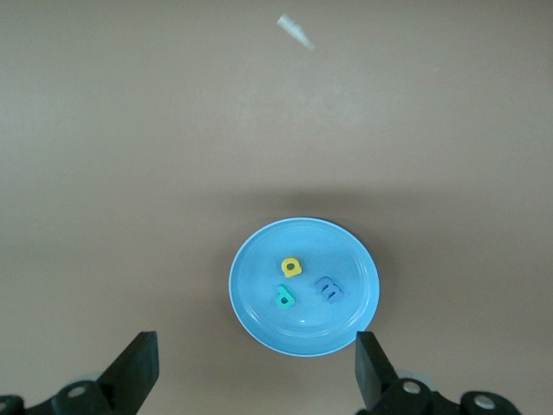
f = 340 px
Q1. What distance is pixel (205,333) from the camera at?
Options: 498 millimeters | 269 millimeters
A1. 498 millimeters

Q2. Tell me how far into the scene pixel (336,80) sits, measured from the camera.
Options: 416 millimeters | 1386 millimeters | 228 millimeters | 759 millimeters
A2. 416 millimeters

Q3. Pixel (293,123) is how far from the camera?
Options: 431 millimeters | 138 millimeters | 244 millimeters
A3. 431 millimeters

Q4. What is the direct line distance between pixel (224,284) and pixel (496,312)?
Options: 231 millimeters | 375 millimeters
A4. 375 millimeters

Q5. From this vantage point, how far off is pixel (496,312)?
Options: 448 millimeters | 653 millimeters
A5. 448 millimeters

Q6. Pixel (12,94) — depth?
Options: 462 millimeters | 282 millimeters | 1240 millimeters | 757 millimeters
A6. 462 millimeters

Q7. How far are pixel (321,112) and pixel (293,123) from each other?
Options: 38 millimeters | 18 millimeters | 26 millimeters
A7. 38 millimeters

